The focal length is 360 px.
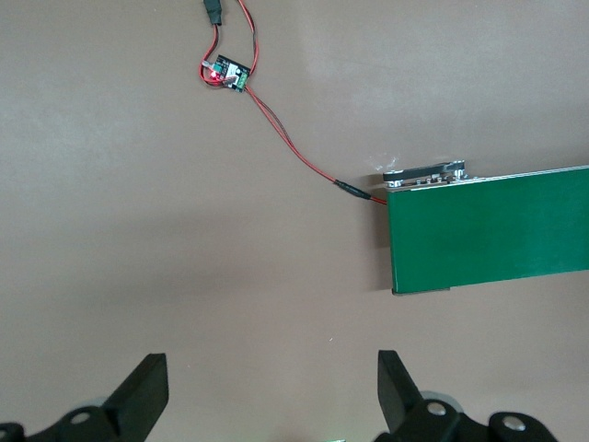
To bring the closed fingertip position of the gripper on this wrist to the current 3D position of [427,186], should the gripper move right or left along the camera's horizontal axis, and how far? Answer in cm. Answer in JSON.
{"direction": "right", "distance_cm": 18.6}

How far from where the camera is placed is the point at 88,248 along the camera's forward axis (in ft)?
1.846

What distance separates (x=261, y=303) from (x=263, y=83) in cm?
34.2

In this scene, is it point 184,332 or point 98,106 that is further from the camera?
point 184,332

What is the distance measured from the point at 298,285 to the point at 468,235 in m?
0.266

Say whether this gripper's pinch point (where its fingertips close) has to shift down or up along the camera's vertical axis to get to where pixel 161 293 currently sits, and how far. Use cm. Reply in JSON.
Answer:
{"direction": "down", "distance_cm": 4.9}

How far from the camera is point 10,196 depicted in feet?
1.780

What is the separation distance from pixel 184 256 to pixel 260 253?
12.2cm

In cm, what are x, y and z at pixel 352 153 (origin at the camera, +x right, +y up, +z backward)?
(8.3, 10.8, -53.6)

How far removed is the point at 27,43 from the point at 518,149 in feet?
2.385

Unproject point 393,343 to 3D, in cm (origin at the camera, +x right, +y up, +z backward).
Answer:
(16.4, -20.2, -60.9)

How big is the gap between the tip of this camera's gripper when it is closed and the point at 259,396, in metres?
0.527

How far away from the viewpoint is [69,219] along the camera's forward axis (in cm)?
55.2

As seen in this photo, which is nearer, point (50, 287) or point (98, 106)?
point (98, 106)

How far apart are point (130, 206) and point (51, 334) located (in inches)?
10.57

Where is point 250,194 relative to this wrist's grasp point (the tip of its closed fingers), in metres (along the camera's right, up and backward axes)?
(-0.061, 0.109, -0.383)

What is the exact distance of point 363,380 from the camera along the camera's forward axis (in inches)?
24.62

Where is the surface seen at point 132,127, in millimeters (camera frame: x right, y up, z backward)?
(-244, 144, -523)

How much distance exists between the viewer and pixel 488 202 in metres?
0.483

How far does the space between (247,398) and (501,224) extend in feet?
1.647

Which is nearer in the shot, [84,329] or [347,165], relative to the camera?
[347,165]

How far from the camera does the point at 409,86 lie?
0.515 m

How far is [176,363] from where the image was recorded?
61.1 cm

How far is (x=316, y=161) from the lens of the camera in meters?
0.538

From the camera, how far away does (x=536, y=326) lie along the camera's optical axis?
606mm
